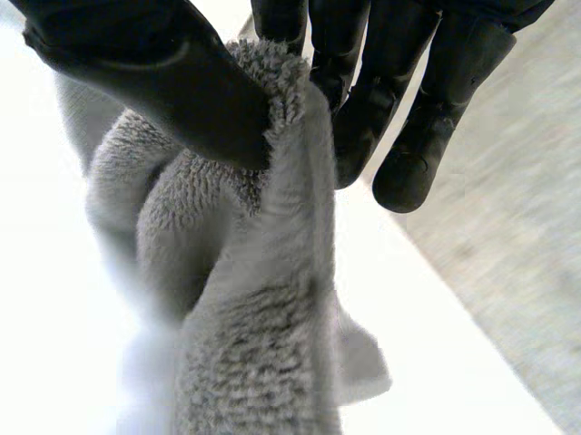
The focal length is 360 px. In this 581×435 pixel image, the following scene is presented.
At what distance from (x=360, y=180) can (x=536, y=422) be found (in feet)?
1.553

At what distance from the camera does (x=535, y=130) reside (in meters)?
0.550

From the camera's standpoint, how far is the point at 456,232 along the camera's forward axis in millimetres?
628

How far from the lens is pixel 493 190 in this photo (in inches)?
23.16

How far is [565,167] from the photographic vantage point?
0.526 meters

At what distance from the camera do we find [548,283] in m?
0.541

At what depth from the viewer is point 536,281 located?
55.1 centimetres

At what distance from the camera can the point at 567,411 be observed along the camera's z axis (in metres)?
0.527

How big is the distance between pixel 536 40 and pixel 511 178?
0.699ft

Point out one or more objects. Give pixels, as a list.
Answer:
- cloth (245, 344)

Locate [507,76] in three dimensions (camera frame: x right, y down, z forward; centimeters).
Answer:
(35.5, -22.4, 57.3)

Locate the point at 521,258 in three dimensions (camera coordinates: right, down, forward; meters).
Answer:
(0.372, 0.070, 0.564)

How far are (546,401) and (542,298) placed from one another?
0.511 feet

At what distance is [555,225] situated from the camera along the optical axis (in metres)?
0.535

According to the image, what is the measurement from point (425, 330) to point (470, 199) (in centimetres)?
24.4
